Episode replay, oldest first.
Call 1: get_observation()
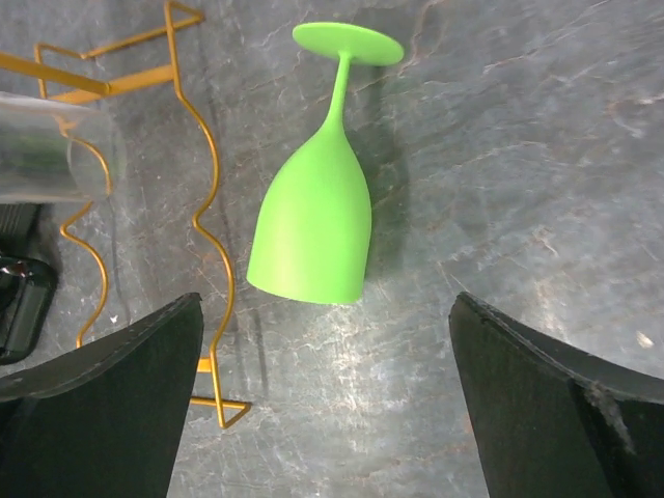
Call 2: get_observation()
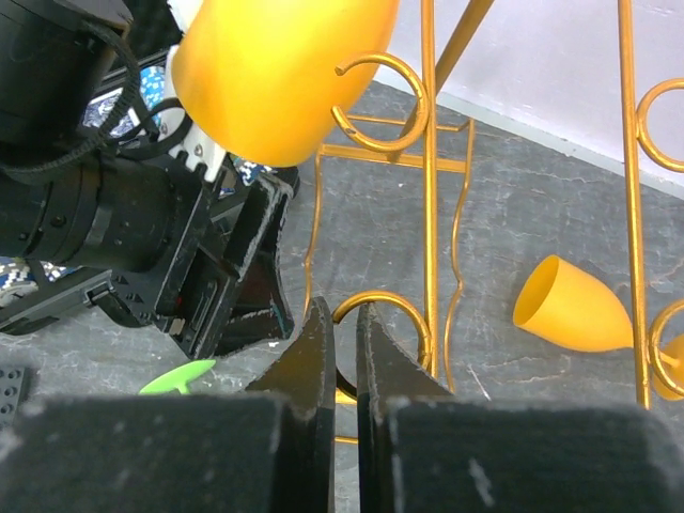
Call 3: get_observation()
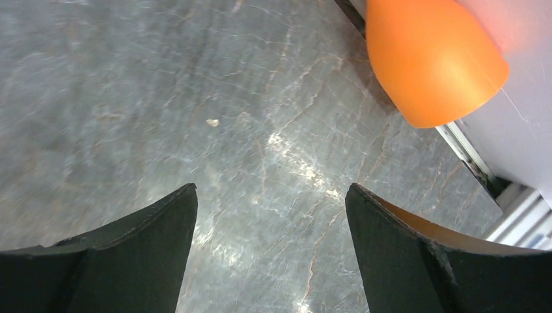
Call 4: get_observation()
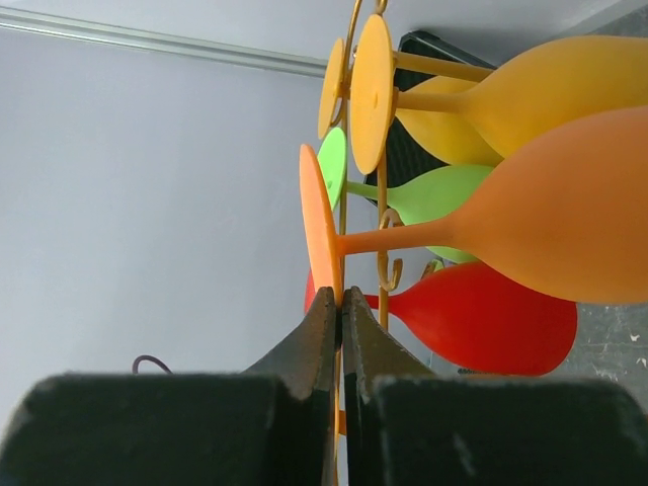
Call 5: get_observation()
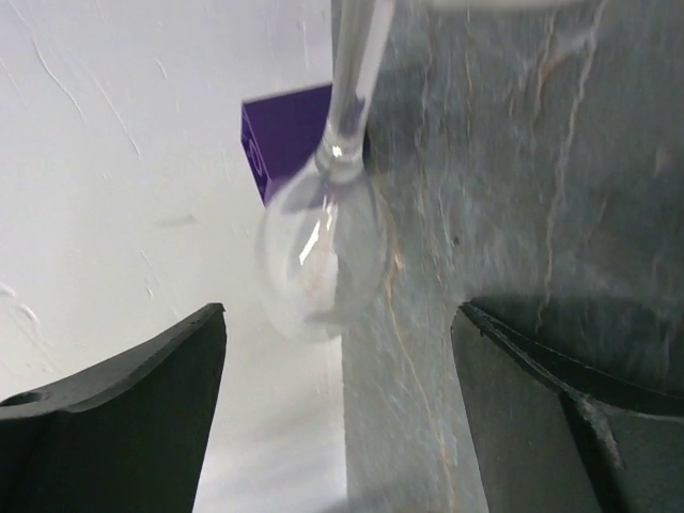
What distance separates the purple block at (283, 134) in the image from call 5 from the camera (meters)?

Measured from the camera, the purple block at (283, 134) in the image from call 5 is 0.175 m away.

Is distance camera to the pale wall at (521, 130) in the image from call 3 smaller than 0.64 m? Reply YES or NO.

YES

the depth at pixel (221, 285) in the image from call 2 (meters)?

Along the camera's viewing axis, pixel (221, 285) in the image from call 2 is 0.228 m out.

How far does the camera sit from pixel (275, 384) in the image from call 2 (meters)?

Looking through the camera, pixel (275, 384) in the image from call 2 is about 0.082 m away.

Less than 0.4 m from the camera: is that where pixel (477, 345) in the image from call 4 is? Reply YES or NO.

YES

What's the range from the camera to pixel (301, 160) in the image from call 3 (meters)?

Pixel (301, 160) in the image from call 3 appears at a camera distance of 0.272 m.

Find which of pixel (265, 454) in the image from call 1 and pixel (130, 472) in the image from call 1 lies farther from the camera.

Of pixel (265, 454) in the image from call 1 and pixel (130, 472) in the image from call 1, the camera is farther from pixel (265, 454) in the image from call 1.

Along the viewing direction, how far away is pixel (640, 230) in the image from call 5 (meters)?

The z-distance from the camera to pixel (640, 230) in the image from call 5 is 0.081 m.

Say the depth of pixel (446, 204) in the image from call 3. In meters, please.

Pixel (446, 204) in the image from call 3 is at a depth of 0.320 m.

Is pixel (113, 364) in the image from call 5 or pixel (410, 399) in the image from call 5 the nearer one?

For pixel (113, 364) in the image from call 5 versus pixel (410, 399) in the image from call 5, closer to the camera is pixel (113, 364) in the image from call 5.

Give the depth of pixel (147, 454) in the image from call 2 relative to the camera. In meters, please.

In camera coordinates, pixel (147, 454) in the image from call 2 has a depth of 0.032 m.

